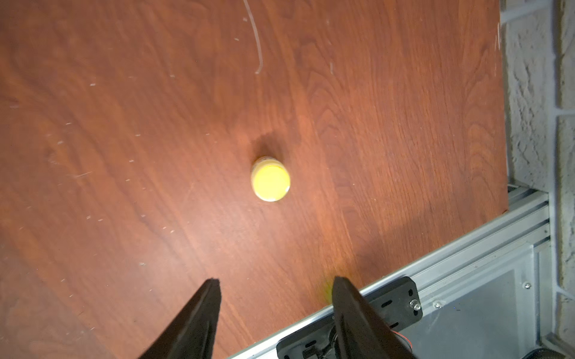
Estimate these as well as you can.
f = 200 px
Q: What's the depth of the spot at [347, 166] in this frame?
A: around 8.7 in
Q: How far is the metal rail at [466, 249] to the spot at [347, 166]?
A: around 8.7 in
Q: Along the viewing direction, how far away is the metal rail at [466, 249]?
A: around 11.0 in
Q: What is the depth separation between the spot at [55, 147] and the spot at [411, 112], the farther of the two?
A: around 1.9 in
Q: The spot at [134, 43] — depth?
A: around 6.4 in
